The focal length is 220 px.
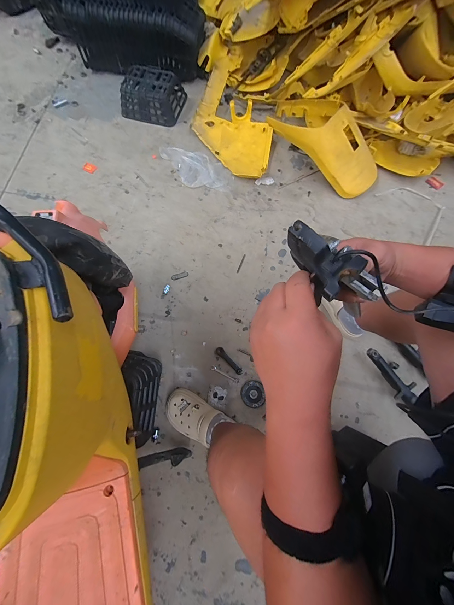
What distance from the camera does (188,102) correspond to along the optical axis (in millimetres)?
1246

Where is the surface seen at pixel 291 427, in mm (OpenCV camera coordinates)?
(57, 111, 198)

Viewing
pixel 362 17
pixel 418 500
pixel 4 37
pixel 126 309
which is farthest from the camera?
pixel 4 37

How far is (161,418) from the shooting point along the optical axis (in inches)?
30.38

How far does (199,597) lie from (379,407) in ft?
2.532

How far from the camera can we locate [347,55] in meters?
1.037

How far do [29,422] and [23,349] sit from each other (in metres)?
0.078

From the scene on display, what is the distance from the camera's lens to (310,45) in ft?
3.836

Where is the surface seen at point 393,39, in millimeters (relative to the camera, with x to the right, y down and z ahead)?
(741, -1174, 996)

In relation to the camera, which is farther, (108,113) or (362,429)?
(108,113)

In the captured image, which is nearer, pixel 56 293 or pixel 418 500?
pixel 56 293

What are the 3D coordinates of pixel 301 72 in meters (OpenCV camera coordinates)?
(0.364, -1.130, 1.099)

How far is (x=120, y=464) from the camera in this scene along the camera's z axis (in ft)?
1.612

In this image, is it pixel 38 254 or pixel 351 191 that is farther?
pixel 351 191

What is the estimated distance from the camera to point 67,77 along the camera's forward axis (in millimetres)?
1320

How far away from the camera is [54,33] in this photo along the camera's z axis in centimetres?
140.2

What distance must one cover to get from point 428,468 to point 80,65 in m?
2.312

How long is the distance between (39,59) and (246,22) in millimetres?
1265

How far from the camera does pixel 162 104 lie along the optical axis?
1139mm

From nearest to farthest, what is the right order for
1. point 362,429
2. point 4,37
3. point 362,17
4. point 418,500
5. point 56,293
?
point 56,293 → point 418,500 → point 362,429 → point 362,17 → point 4,37

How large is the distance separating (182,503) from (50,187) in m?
1.423

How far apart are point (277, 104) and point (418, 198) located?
0.844 meters

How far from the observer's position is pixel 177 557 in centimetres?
65.7
